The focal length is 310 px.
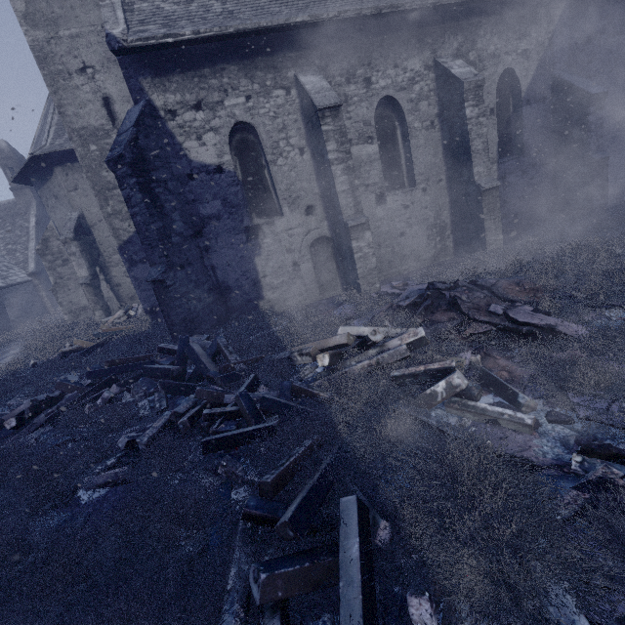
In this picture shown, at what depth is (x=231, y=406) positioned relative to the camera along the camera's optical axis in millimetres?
4762

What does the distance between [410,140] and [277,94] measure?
4.19 meters

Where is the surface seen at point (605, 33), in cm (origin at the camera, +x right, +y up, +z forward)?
(1016, 965, 1082)

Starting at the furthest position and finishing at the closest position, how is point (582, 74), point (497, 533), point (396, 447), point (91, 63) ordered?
1. point (582, 74)
2. point (91, 63)
3. point (396, 447)
4. point (497, 533)

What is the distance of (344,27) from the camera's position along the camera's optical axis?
8422mm

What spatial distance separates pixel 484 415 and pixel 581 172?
11319mm

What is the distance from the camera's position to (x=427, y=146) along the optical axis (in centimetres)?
983

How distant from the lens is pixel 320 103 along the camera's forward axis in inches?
303

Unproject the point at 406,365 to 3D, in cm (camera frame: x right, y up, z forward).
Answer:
(144, -82, 479)

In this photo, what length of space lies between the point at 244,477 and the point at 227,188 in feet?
24.6

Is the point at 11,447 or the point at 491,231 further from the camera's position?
the point at 491,231

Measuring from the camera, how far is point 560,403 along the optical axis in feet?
12.1

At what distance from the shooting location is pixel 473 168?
30.1 ft

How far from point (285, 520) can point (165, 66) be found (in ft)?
32.3

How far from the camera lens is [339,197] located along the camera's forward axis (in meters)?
8.28

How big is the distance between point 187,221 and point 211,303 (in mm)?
2315

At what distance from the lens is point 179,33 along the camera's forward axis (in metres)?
7.01

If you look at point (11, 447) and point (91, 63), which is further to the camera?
point (91, 63)

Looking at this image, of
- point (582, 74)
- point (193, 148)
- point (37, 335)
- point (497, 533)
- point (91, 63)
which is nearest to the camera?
point (497, 533)

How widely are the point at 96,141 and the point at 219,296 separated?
616 cm

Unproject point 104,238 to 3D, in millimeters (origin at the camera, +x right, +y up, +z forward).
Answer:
(-9214, 3274, 13875)

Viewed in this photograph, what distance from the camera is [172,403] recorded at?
6094 millimetres
